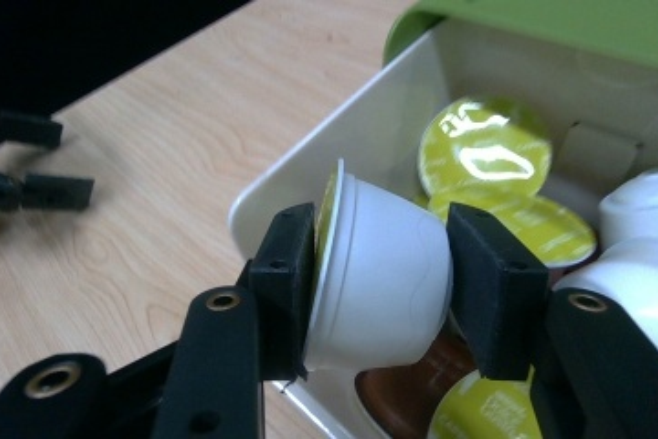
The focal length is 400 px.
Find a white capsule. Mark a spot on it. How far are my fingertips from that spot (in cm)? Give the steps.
Where the fingertips would meet: at (372, 242), depth: about 11.2 cm
White capsule: at (375, 269), depth: about 7.9 cm
Forward = object depth - fingertip depth = 7.9 - 11.2 = -3.3 cm
Right of the fingertips: about -0.2 cm
Down from the fingertips: about 0.4 cm
Total distance = sqrt(forward^2 + right^2 + down^2) = sqrt((-3.3)^2 + (-0.2)^2 + 0.4^2) = 3.3 cm
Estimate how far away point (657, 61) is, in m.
0.103
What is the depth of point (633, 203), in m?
0.135
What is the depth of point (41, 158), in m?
0.328
